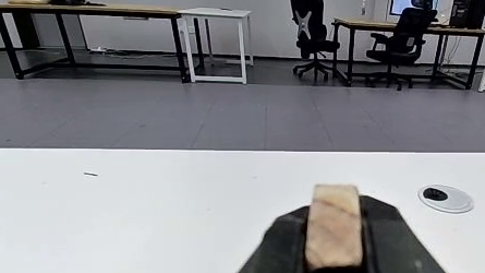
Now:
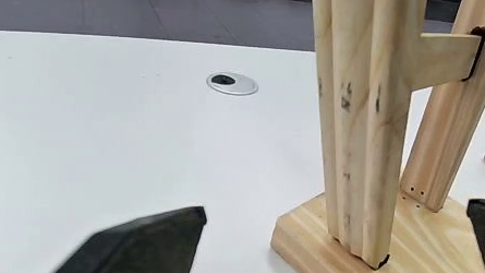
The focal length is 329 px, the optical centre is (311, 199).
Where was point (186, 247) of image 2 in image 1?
on the gripper
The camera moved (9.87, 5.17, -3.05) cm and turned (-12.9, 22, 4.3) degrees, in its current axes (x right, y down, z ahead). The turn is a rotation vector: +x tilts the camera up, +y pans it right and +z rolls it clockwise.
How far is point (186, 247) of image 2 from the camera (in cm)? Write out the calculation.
In image 1: it moves with the camera, so can't triangulate
Estimated depth: about 8.9 cm
